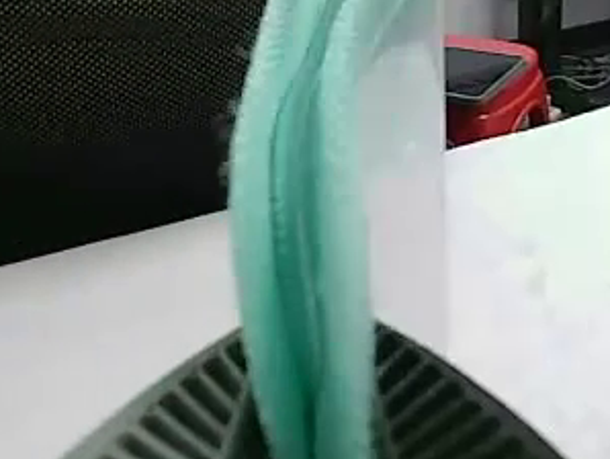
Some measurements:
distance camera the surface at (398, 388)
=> Approx. 115 millimeters.
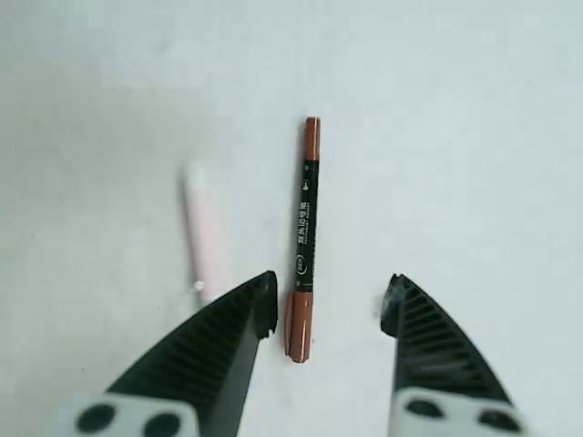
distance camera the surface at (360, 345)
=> Approx. 260 millimeters.
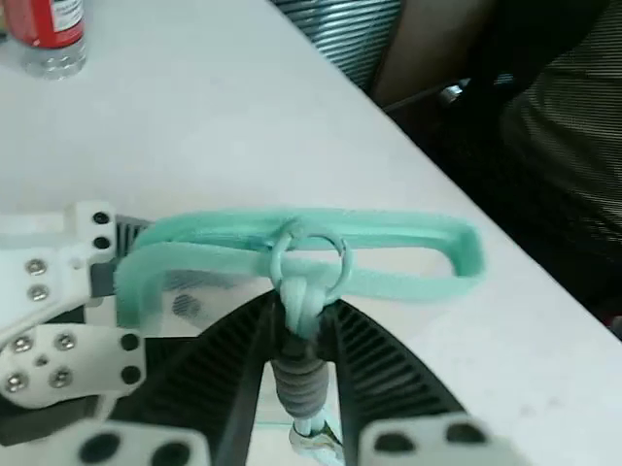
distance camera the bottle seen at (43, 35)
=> Approx. 405 millimeters.
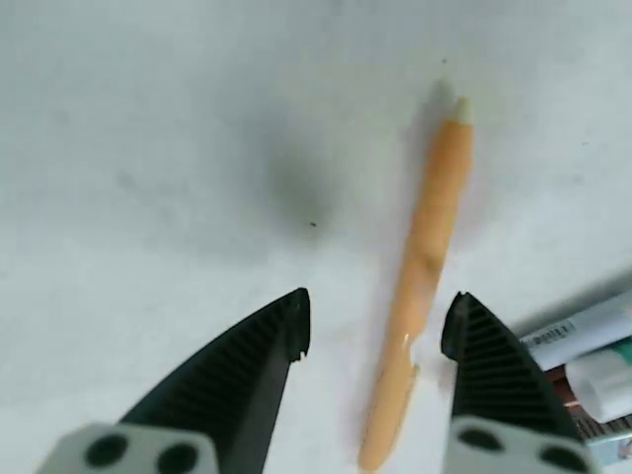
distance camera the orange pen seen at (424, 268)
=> Approx. 165 millimeters.
